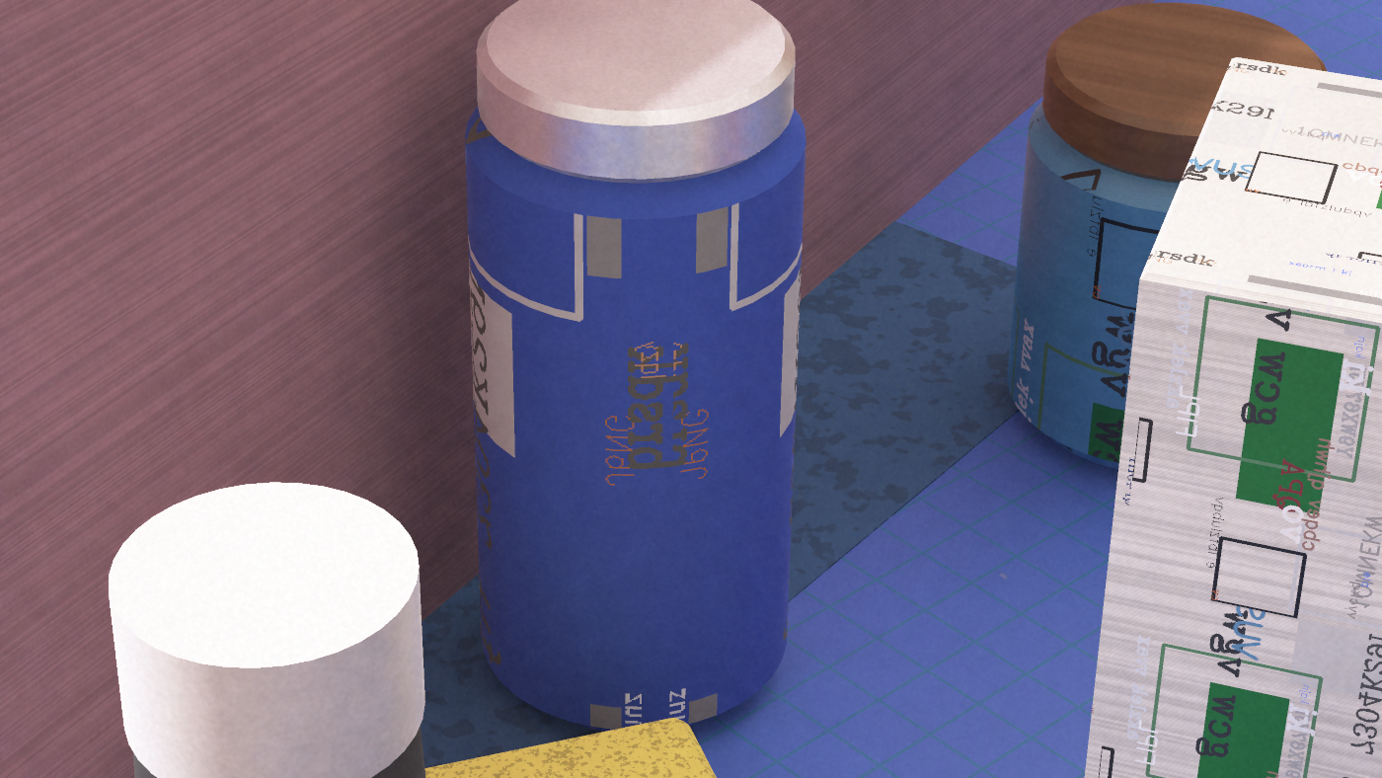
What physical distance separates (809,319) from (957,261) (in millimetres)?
49

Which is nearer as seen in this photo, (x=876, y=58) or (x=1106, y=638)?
(x=1106, y=638)

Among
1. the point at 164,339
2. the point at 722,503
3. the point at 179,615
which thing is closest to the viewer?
the point at 179,615

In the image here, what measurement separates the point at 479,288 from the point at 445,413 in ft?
0.204

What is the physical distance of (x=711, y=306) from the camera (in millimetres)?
570

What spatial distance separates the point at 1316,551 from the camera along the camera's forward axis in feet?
1.322

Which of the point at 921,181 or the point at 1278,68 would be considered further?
the point at 921,181

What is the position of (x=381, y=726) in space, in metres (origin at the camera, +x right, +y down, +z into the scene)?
(-0.030, 0.033, 0.293)

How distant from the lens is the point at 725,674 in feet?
2.041

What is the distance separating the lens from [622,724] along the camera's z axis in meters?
0.622

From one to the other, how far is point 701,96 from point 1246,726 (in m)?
0.182

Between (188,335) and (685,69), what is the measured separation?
104mm

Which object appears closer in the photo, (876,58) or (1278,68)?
(1278,68)

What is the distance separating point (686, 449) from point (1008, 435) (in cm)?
16.0

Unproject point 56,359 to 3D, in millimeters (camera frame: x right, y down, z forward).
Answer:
(-110, -5, 526)

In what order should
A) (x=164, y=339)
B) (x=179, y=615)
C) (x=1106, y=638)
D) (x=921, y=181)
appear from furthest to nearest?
(x=921, y=181) → (x=164, y=339) → (x=1106, y=638) → (x=179, y=615)

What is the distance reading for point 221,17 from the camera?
1.756 ft

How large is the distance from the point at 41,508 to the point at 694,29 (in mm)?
152

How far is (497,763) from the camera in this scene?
0.576 m

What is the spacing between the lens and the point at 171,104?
53.1cm

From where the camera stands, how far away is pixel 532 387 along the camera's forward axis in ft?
1.914

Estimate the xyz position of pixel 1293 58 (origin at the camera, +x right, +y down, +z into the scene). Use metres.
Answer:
(0.137, -0.075, 0.685)

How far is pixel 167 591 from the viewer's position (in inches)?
11.45
